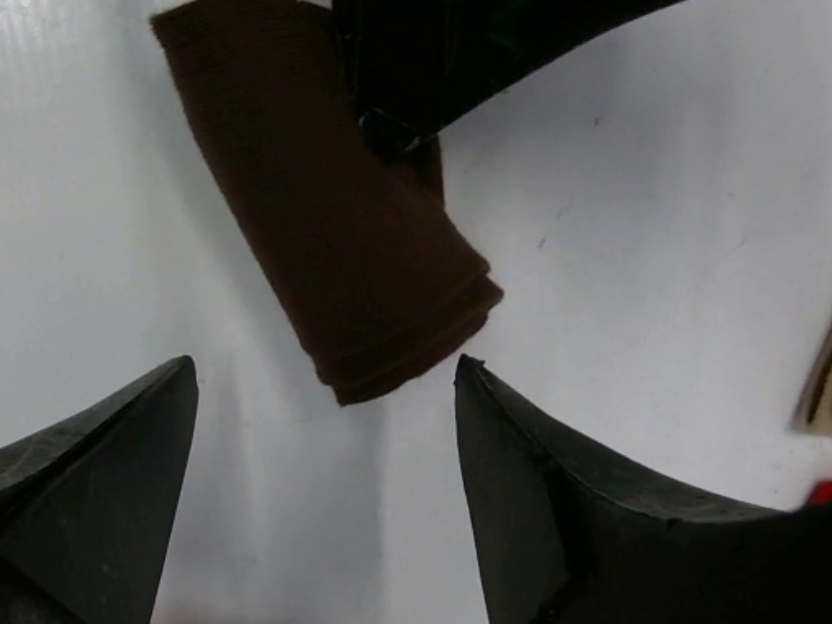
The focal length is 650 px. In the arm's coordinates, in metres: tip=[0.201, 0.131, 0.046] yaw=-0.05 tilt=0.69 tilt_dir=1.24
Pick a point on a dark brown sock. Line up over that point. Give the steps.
Dark brown sock: at (382, 289)
Spot straight below the gripper: (321, 371)
Error right in the image ≈ 0.014 m
Error up in the image ≈ 0.020 m
Image right, in the arm's axes = (cos(yaw), sin(yaw)) = (cos(-0.05), sin(-0.05)) = (0.999, -0.050)
Image up, in the arm's axes = (-sin(yaw), cos(yaw)) = (0.050, 0.999)
Move = error right × image right + error up × image up = 0.014 × (0.999, -0.050) + 0.020 × (0.050, 0.999) = (0.015, 0.019) m
Target = tip + move = (0.201, 0.131) + (0.015, 0.019) = (0.216, 0.150) m
Distance to move = √(0.015² + 0.019²) = 0.024 m
Lined up before moving (within 0.02 m)? 0.024 ≥ 0.02, so no
